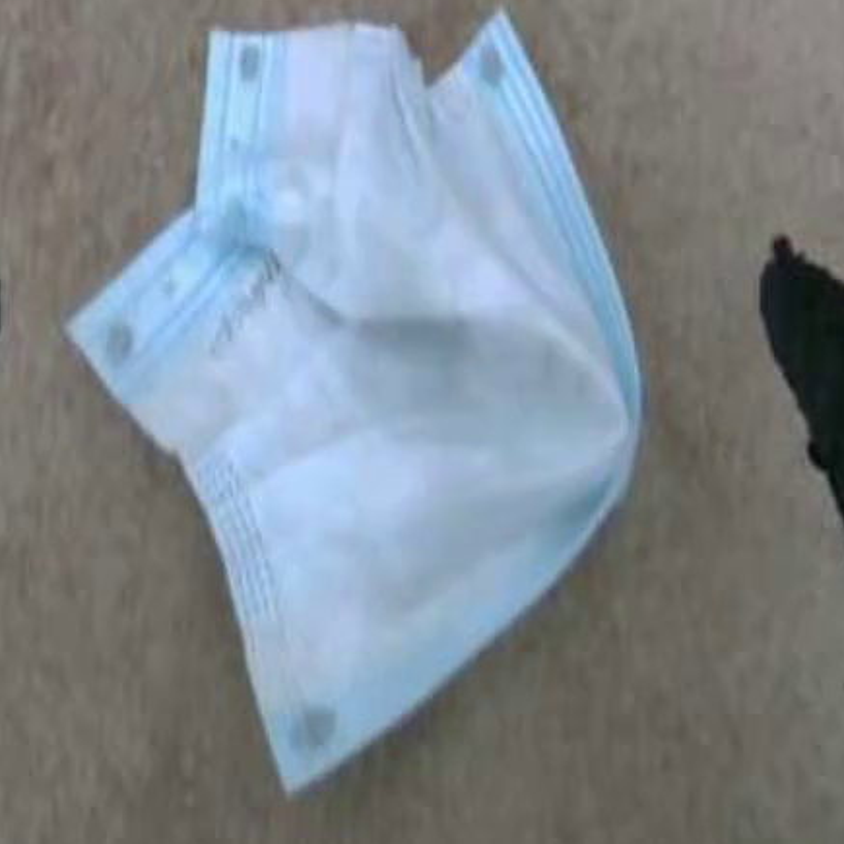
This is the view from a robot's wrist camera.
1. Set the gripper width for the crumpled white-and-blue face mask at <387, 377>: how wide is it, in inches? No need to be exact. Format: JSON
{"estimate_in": 4}
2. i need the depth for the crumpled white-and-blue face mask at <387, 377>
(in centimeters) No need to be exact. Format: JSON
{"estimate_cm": 18}
